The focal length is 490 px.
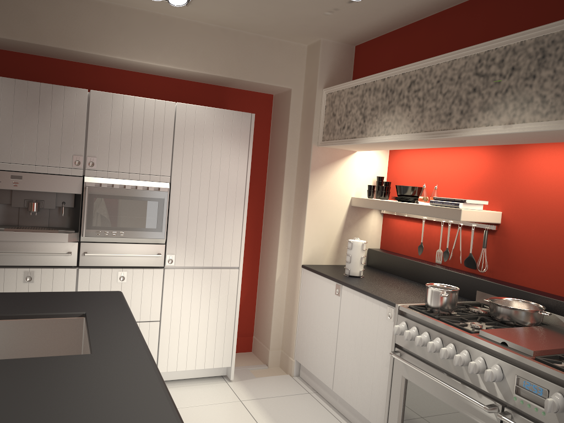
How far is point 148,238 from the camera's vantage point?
3.73 meters

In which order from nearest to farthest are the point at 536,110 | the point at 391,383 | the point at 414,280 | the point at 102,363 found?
the point at 102,363 → the point at 536,110 → the point at 391,383 → the point at 414,280

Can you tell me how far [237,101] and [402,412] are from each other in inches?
122

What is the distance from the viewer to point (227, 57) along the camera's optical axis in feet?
13.8

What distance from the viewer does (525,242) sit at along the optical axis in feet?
10.6

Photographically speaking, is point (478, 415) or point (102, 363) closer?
point (102, 363)

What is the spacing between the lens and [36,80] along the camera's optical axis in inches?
158

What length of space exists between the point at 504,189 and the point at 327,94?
1656 mm

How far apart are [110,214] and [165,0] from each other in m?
1.64

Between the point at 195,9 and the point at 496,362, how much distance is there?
126 inches

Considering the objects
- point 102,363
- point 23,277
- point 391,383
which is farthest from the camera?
point 23,277

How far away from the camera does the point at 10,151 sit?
10.9ft

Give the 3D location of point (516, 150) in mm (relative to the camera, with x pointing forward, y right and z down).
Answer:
(3339, 1606, -400)

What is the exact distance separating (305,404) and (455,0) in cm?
312

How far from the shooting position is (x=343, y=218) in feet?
14.7

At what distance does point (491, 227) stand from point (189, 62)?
8.86 feet

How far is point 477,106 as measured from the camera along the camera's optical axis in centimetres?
269

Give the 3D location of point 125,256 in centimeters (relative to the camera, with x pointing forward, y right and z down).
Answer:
(365, -117, 36)

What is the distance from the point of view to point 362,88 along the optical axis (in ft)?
12.3

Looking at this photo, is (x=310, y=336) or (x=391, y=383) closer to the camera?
(x=391, y=383)

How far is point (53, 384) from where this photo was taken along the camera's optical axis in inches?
60.1

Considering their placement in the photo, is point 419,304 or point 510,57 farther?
point 419,304

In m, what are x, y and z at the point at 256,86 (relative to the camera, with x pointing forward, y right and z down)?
(4.53, -0.23, -1.13)
